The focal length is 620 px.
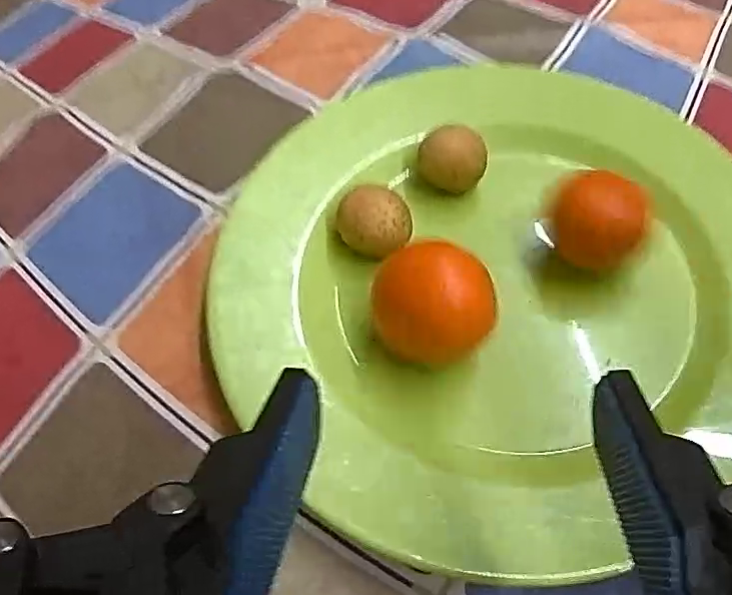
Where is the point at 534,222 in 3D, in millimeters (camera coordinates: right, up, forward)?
(67, 29, 239)

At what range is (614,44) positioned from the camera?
0.314 metres

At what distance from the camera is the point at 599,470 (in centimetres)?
17.6

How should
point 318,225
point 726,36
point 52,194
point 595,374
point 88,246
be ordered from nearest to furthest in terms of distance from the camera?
point 595,374 → point 318,225 → point 88,246 → point 52,194 → point 726,36

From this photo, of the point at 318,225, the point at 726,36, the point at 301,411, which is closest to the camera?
the point at 301,411

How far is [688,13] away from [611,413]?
348 mm

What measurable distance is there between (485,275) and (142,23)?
30.2 centimetres

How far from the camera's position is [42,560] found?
0.078 m

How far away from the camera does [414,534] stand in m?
0.164

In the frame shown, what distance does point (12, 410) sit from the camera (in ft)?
0.703

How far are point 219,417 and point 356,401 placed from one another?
49 mm

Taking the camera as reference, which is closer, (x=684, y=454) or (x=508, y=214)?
(x=684, y=454)

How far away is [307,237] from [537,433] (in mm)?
109

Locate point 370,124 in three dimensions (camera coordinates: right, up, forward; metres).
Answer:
(0.001, 0.074, 0.258)

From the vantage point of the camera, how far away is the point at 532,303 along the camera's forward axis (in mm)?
219

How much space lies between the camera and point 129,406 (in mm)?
213

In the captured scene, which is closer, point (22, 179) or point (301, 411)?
point (301, 411)

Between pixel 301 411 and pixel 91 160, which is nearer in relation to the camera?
pixel 301 411

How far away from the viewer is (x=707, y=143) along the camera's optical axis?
236 mm

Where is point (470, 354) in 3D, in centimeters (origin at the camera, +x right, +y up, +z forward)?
(3.5, -2.0, 20.9)

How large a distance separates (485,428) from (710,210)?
13.1cm

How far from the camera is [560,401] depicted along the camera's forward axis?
197mm

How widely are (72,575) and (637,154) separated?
254 mm
